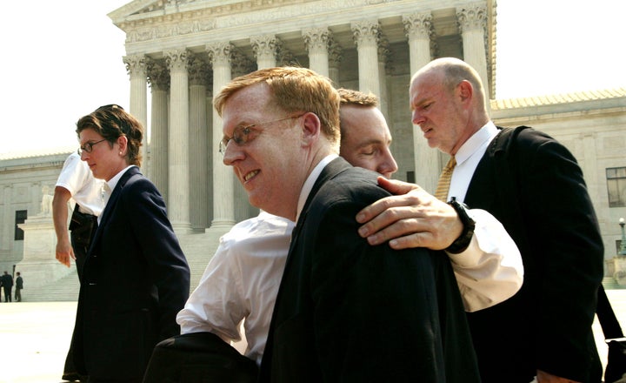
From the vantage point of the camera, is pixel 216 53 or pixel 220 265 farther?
pixel 216 53

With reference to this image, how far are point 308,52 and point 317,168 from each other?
32.7m

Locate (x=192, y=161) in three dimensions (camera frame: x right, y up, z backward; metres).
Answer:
(-7.64, 1.90, -36.44)

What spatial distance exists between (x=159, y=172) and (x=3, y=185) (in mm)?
20946

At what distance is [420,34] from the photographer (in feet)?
100

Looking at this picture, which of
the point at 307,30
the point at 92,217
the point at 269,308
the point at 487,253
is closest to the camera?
the point at 487,253

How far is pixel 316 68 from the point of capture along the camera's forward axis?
103 ft

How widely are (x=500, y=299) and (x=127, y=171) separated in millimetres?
2849

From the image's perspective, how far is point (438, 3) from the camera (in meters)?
30.6

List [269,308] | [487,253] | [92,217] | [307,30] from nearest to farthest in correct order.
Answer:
[487,253], [269,308], [92,217], [307,30]

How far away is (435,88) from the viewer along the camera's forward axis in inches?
142

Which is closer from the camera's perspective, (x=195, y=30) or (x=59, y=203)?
(x=59, y=203)

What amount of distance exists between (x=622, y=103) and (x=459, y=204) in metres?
34.4

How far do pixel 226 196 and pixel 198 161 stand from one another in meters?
5.09

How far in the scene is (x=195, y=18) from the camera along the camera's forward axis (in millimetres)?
34531

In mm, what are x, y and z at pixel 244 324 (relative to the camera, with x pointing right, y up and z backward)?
(-262, -509, -2205)

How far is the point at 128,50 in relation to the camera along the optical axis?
116ft

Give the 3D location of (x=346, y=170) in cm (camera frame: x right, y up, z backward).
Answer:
(10, 6, -165)

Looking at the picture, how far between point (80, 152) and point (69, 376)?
161 centimetres

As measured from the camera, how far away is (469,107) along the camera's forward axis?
11.8 ft

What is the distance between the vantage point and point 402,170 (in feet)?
116

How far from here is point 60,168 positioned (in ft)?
155

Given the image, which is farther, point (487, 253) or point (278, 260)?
point (278, 260)
